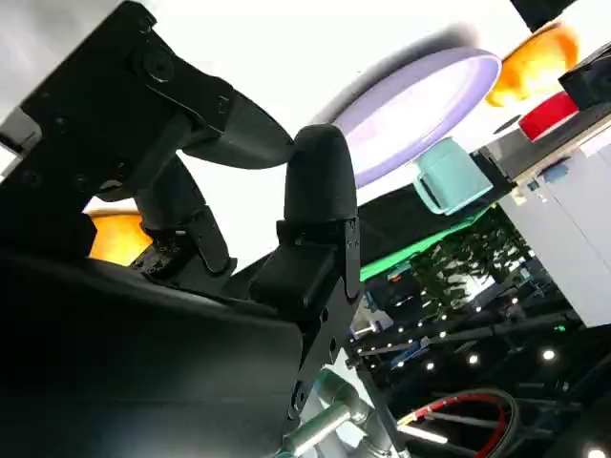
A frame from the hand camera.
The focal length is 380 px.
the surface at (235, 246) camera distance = 46.6 cm
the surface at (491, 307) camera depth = 414.8 cm
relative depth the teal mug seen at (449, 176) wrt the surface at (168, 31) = 38.0 cm
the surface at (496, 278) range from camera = 405.1 cm
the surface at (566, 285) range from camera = 256.1 cm
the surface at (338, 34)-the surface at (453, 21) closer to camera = the surface at (338, 34)
